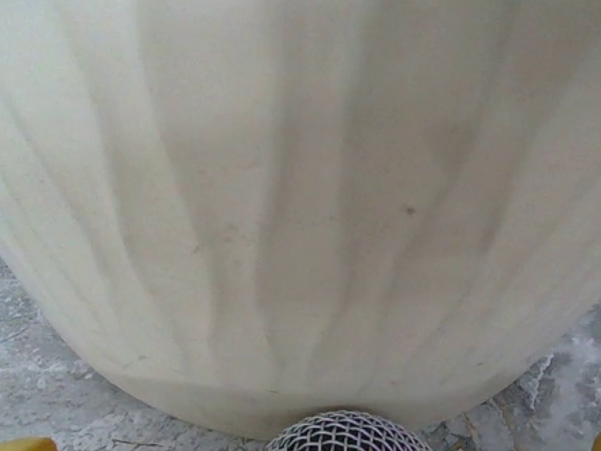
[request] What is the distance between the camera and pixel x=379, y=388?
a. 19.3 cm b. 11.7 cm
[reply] b
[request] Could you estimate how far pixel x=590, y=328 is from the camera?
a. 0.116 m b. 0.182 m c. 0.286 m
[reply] b
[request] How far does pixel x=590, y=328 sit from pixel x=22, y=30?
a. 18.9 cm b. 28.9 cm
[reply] a
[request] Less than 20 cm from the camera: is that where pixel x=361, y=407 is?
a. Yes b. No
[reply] a
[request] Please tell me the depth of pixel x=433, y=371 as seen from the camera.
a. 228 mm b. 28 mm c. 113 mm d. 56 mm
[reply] c
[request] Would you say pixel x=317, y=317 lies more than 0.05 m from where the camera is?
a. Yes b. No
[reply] a
